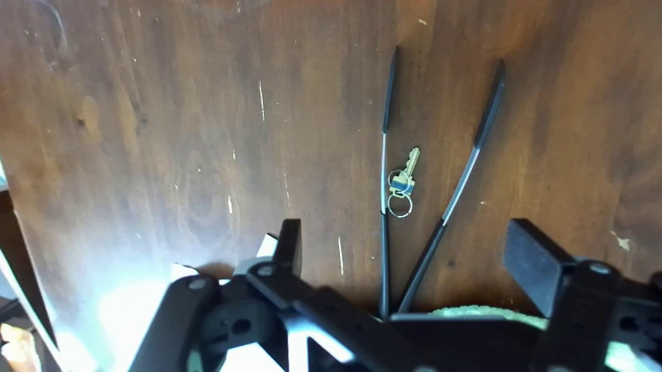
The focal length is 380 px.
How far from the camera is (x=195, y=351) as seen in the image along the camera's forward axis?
0.085m

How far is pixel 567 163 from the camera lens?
1.056 feet

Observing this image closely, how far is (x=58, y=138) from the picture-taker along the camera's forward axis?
1.421 feet

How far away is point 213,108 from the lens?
0.377 meters

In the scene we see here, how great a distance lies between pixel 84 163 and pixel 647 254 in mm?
577

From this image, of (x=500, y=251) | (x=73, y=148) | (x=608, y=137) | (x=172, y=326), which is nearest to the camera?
(x=172, y=326)

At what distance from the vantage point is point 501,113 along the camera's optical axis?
1.049ft

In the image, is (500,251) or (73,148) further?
(73,148)

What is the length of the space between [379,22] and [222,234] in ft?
0.898

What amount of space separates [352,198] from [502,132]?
0.148m

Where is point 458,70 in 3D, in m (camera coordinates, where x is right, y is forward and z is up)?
(0.105, 0.316, 0.098)

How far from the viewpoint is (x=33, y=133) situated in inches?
17.31

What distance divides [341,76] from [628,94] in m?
0.228

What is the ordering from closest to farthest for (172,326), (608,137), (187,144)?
(172,326) → (608,137) → (187,144)

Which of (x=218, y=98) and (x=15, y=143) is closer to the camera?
(x=218, y=98)

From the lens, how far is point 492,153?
332 mm

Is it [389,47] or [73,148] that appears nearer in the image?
[389,47]

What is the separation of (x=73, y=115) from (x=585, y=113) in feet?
1.648

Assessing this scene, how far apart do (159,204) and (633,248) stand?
1.552ft

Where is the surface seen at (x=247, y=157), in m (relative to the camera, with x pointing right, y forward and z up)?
(-0.087, 0.387, 0.031)

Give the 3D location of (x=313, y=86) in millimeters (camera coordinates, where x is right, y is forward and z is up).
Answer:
(-18, 347, 93)

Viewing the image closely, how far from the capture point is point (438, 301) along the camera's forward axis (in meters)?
0.393

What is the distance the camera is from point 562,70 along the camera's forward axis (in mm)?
300
